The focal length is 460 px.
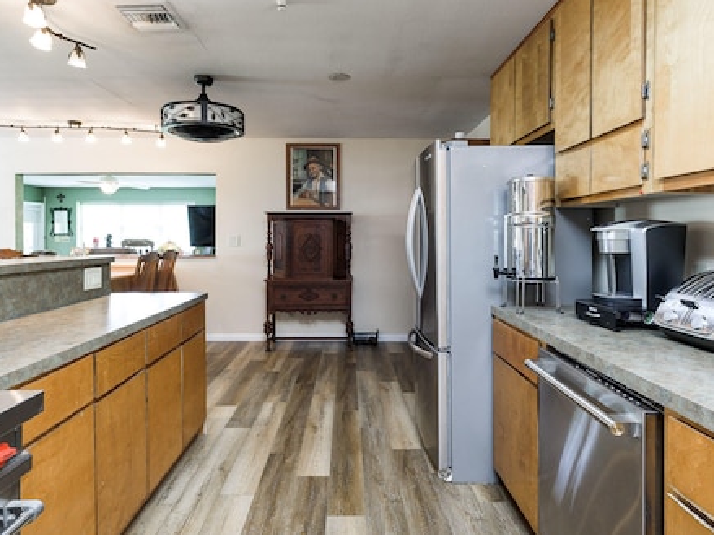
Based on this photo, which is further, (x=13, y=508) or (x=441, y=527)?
(x=441, y=527)

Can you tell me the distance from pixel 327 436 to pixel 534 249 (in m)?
1.63

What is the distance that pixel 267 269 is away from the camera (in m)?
5.30

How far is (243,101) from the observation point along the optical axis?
3.84 metres

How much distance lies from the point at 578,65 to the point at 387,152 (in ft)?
11.1

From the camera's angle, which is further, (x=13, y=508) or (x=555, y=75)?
(x=555, y=75)

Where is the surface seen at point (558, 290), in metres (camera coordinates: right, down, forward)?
(0.90, 0.10, 2.05)

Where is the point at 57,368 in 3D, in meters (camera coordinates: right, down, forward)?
(-0.84, 0.28, 1.29)

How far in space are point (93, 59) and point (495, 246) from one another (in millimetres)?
2821

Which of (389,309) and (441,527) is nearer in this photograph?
(441,527)

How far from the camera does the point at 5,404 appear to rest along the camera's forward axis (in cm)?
90

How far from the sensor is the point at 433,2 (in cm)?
222

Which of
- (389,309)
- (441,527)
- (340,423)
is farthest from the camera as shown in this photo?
(389,309)

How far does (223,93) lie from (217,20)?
1268 mm

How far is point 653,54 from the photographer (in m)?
1.52

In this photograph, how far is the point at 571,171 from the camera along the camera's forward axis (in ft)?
6.79

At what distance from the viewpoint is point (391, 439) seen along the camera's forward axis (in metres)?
2.72

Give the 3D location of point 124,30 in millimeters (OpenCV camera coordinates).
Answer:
(-1309, -1339, 2528)

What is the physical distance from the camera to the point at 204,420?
2721 millimetres

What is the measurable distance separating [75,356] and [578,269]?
83.2 inches

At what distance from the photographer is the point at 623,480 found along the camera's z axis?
3.69 ft

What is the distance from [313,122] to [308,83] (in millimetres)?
1141

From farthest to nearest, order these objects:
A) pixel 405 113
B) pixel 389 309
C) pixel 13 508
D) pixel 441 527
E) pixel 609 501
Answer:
pixel 389 309 > pixel 405 113 > pixel 441 527 > pixel 609 501 > pixel 13 508
